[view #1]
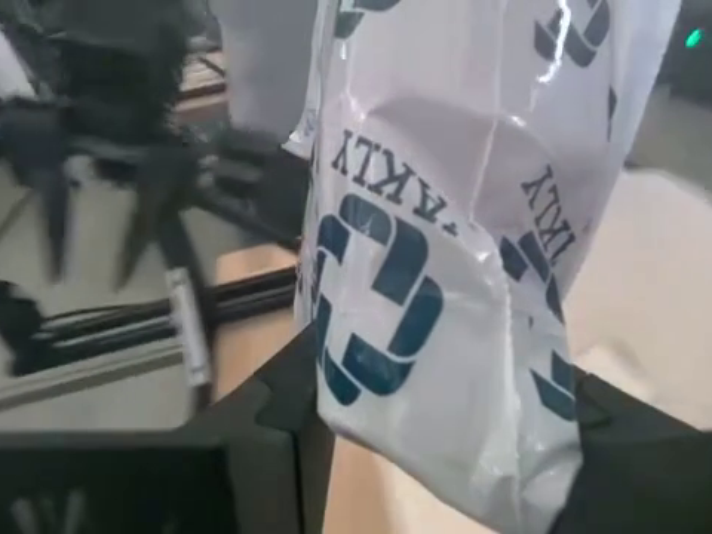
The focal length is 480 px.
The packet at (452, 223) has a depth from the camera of 7.0 centimetres.
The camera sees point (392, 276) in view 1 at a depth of 7.0 centimetres.
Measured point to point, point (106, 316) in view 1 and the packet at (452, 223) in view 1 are 70.8 centimetres apart.
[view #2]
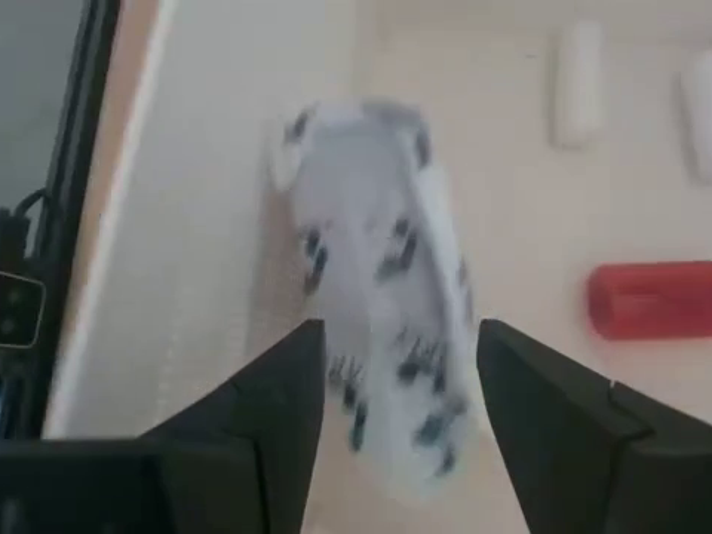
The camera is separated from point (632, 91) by 31.0 centimetres.
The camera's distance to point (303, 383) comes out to 8.8 centimetres.
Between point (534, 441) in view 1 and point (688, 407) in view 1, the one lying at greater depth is point (688, 407) in view 1.
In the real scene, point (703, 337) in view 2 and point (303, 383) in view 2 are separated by 25.7 centimetres, point to point.
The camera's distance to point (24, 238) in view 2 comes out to 30.0 centimetres.
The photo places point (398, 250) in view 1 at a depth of 7.0 centimetres.
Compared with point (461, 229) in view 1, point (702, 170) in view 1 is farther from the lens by 248.9 centimetres.
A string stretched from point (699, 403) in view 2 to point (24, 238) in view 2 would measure 41.4 centimetres.
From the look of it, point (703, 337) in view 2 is 25.6 centimetres from the camera.
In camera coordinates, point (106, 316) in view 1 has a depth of 67.0 centimetres.
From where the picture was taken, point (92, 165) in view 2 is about 33.0 centimetres away.
